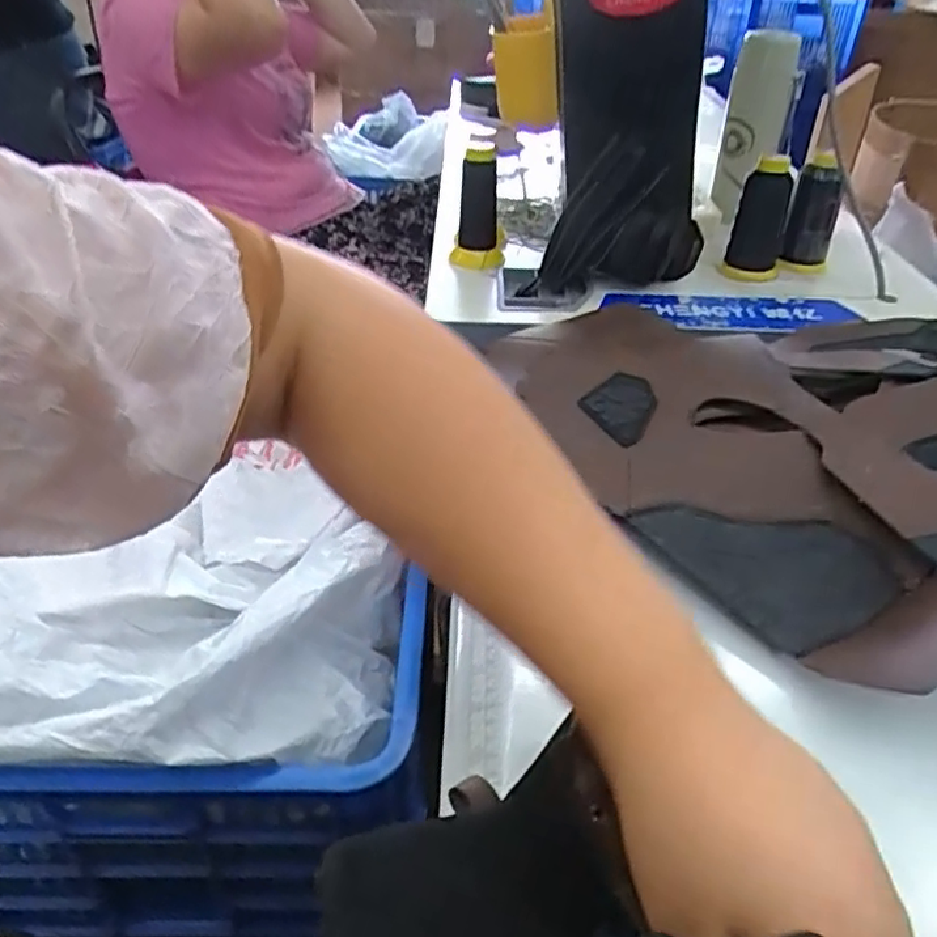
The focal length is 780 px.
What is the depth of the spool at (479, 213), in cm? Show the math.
Edges: (492, 142), (474, 270)
Actual span ~ 13.6 cm
Apparent span = sqrt((492 - 474)**2 + (270 - 142)**2) = 129 px
Depth = focal length * actual span / apparent span = 780 * 13.6 / 129 = 82.2 cm
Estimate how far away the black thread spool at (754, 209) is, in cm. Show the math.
Edges: (779, 154), (746, 280)
Actual span ~ 13.7 cm
Apparent span = sqrt((779 - 746)**2 + (280 - 154)**2) = 130 px
Depth = focal length * actual span / apparent span = 780 * 13.7 / 130 = 82.2 cm
